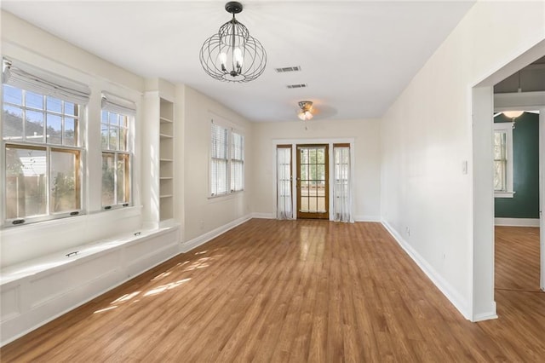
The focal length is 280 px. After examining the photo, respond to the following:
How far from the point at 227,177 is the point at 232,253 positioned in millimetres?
2359

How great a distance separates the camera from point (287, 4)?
8.04ft

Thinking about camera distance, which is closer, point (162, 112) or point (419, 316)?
point (419, 316)

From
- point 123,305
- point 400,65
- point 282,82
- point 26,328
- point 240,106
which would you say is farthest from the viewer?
point 240,106

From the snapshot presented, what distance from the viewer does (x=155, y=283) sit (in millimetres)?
3422

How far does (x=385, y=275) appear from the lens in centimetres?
365

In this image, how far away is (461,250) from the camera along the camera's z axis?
2.74 m

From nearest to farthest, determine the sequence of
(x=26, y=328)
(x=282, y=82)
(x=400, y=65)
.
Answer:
(x=26, y=328)
(x=400, y=65)
(x=282, y=82)

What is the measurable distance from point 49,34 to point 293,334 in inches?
152

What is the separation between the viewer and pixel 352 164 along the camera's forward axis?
305 inches

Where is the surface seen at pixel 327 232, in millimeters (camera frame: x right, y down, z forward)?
(1244, 1148, 6344)

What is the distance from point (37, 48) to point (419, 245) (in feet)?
17.2

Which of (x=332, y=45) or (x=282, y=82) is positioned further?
(x=282, y=82)

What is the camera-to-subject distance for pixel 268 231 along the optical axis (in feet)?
21.2

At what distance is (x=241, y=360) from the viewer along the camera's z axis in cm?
200

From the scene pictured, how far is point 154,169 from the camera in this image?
438 centimetres

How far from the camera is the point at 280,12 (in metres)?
2.57

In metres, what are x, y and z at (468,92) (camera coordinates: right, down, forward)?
(1.79, -0.81, 2.55)

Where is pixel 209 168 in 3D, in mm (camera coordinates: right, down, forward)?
(-1257, -265, 5625)

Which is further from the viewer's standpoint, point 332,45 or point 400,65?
point 400,65

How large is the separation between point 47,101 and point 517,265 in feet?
20.6

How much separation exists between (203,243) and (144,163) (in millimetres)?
1873

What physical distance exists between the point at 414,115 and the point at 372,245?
2388mm
